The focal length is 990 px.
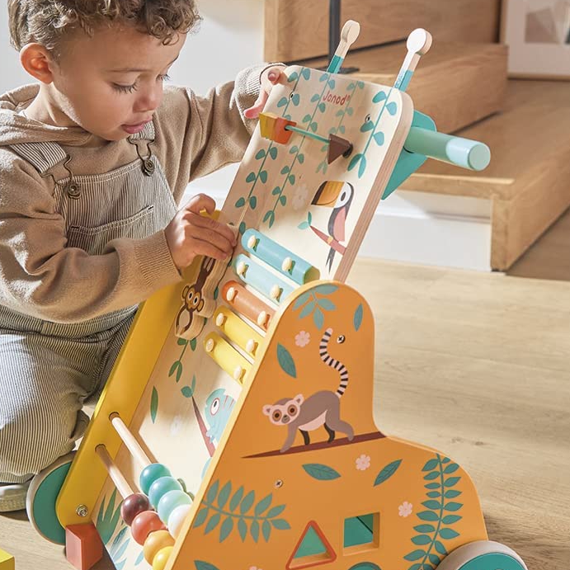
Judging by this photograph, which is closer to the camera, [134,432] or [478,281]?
[134,432]

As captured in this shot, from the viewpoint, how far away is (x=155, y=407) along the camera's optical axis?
40.5 inches

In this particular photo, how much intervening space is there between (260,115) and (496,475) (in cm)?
54

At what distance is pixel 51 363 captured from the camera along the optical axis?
3.68ft

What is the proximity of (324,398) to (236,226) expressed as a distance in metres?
0.25

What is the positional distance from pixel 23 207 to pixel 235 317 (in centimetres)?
25

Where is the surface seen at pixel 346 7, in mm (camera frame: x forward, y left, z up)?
(2408, -147, 660)

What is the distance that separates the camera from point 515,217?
198cm

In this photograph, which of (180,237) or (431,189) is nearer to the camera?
(180,237)

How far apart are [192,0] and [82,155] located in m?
0.20

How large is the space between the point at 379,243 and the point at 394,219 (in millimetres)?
64

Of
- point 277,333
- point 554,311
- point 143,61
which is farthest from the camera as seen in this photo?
point 554,311

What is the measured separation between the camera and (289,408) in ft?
2.61

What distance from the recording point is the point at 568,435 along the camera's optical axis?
1.31 meters

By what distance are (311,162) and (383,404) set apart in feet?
1.87

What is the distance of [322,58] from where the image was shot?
2263 millimetres

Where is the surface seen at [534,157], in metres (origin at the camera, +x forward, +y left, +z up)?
(2.17, -0.54, 0.27)

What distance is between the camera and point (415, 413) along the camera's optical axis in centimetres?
137

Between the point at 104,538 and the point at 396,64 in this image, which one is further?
the point at 396,64

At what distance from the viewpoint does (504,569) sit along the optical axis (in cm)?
88

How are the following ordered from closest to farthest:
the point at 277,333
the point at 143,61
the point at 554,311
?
the point at 277,333 < the point at 143,61 < the point at 554,311

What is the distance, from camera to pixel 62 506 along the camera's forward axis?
1.05m

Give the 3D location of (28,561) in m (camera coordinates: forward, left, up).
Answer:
(1.04, 0.27, -0.29)
